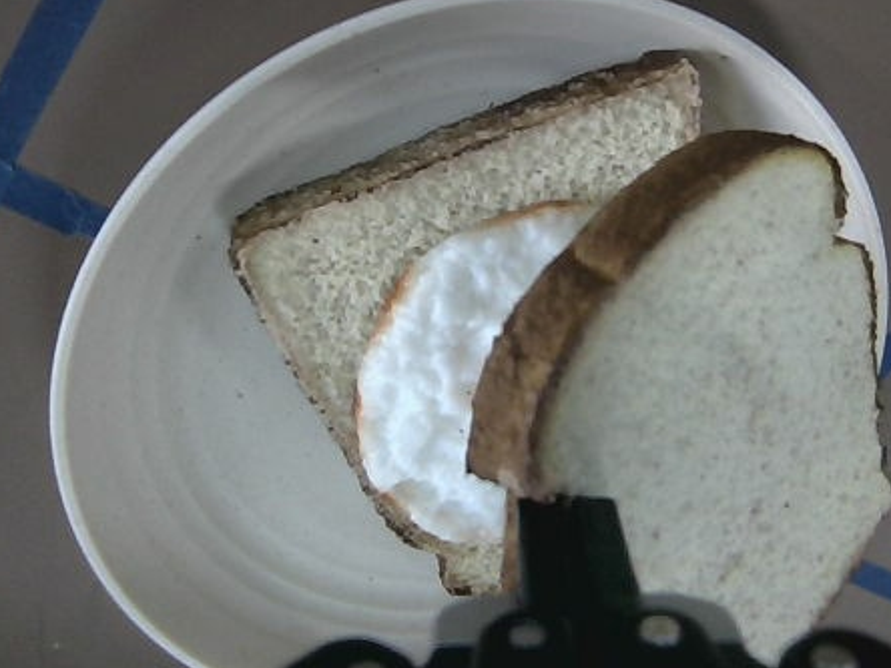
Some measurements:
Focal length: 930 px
what's the side-to-side gap from the fingers to the plate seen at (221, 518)
(in metres) Answer in JSON. Positive means right. -> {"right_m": -0.080}
How much further along its pointing direction must the tool tip go to reach the level of the plate? (in metres) Answer in JSON. -> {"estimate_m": 0.068}
